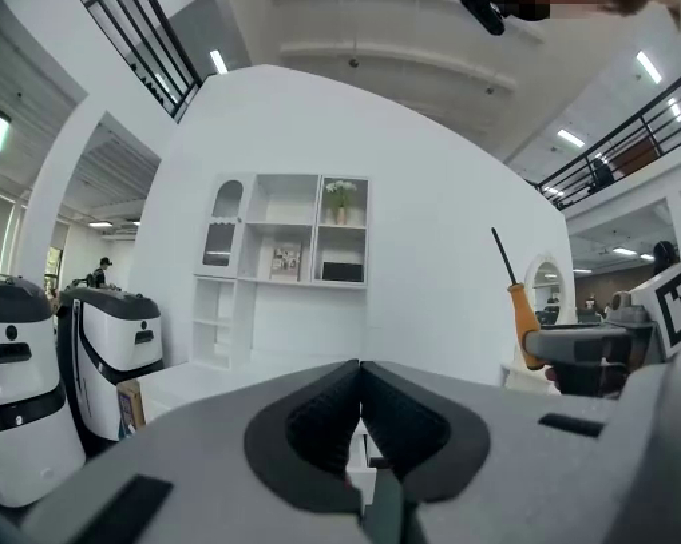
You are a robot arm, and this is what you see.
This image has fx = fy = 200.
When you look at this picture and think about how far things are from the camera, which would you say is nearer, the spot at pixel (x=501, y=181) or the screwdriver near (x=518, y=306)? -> screwdriver near (x=518, y=306)
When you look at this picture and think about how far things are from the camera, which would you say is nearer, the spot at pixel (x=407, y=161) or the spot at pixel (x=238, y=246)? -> spot at pixel (x=238, y=246)
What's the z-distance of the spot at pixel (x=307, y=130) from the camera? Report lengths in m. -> 1.41
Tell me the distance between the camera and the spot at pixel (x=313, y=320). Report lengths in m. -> 1.22
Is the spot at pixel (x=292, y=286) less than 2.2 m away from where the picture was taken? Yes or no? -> yes
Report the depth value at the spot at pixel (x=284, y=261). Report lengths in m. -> 1.19
